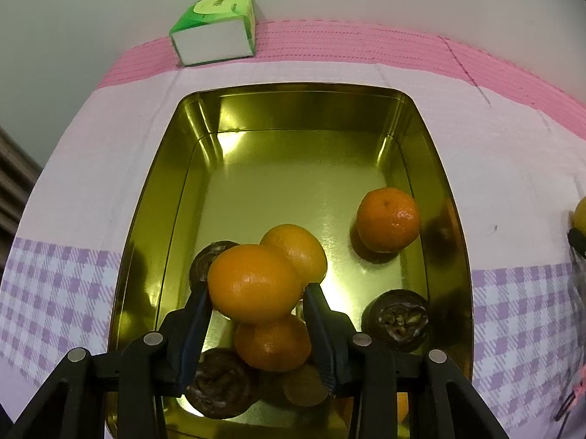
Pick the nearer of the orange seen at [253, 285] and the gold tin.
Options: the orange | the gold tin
the orange
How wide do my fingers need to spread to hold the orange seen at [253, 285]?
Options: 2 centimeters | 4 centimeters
4 centimeters
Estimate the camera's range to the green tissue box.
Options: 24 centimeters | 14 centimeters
24 centimeters
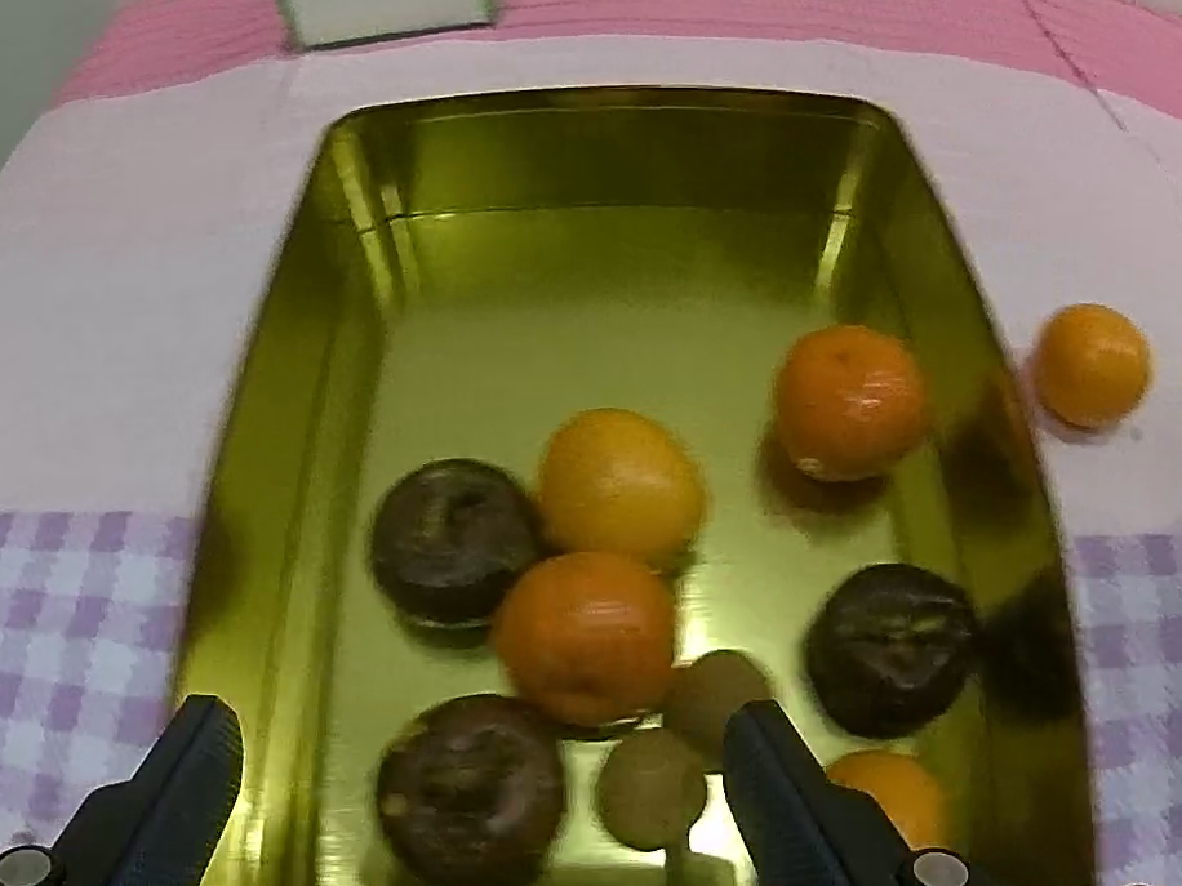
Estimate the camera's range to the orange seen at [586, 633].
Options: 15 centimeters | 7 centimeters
15 centimeters
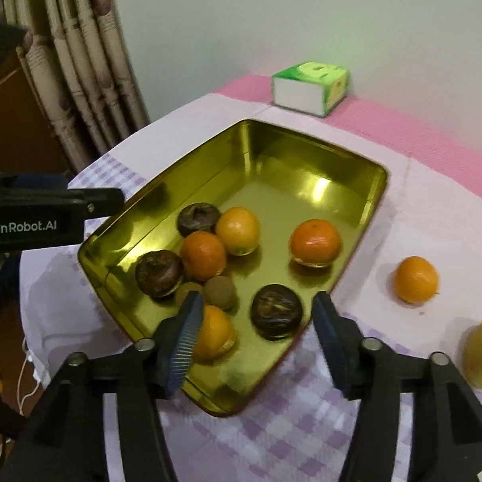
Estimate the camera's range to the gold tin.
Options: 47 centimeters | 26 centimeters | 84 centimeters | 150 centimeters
26 centimeters
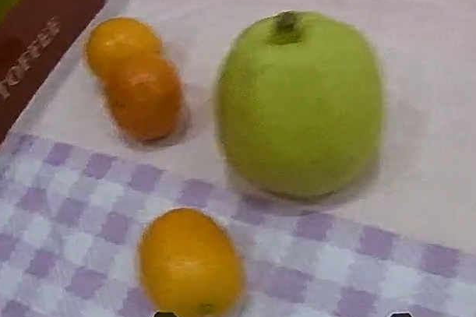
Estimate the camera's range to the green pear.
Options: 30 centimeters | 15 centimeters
15 centimeters
